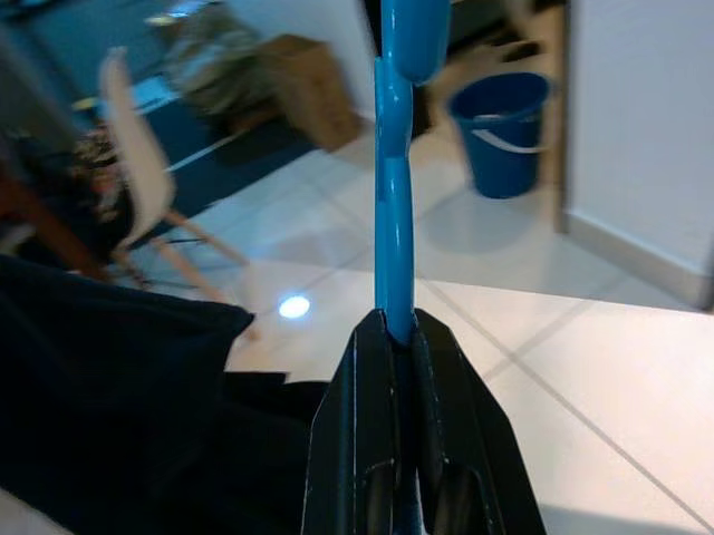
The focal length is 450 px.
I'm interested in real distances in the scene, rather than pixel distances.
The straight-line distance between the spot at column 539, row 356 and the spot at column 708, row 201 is 16.6 inches.
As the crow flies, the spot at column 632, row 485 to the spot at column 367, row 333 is 35.3 inches.
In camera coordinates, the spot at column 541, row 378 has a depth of 36.3 inches.
